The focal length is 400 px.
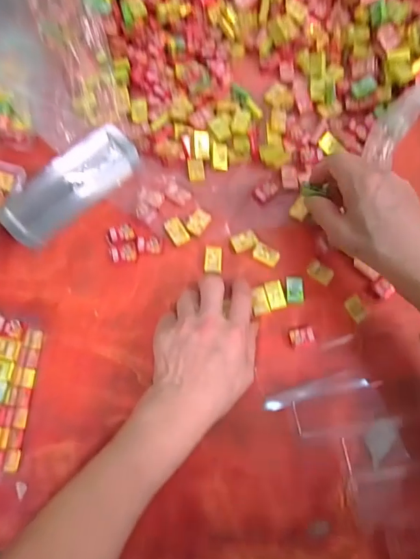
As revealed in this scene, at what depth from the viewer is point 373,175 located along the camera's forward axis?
31.3cm

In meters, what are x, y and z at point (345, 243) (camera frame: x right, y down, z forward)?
(0.109, -0.029, 0.326)

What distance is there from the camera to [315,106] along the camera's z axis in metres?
0.455

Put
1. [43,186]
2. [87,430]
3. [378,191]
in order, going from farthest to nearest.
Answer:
[43,186], [87,430], [378,191]

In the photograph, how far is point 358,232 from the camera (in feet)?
1.043

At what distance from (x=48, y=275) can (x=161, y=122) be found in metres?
0.198

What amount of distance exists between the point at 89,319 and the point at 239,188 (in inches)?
7.98

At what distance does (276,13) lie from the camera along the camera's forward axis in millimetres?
464

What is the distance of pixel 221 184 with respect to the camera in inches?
16.87

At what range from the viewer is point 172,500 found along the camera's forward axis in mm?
345

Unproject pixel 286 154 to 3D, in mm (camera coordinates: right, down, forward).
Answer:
(82, -134, 430)

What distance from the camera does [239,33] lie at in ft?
1.535

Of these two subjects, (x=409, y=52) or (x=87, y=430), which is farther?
(x=409, y=52)

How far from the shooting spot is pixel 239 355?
0.335m

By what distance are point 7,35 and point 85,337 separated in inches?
12.49

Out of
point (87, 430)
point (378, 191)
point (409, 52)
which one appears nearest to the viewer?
point (378, 191)

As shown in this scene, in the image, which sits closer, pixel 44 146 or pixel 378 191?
pixel 378 191

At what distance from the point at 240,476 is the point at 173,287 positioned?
0.599ft

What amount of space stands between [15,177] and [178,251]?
6.77 inches

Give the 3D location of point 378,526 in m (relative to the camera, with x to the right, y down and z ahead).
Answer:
(0.141, 0.207, 0.337)

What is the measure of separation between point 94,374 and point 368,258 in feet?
0.847

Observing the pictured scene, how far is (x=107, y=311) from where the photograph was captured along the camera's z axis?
390mm
